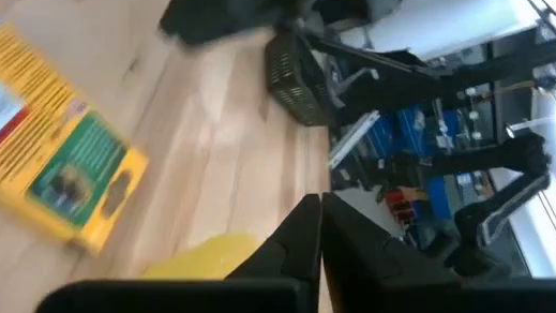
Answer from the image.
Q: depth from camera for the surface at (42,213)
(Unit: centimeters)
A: 16.9
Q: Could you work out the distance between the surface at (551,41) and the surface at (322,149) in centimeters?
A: 44.4
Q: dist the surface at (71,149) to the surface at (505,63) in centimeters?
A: 68.2
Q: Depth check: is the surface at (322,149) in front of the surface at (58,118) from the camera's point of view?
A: no
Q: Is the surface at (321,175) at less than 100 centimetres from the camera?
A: yes
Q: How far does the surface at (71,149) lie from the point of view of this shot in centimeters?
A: 19.0
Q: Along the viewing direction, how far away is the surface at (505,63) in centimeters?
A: 60.0
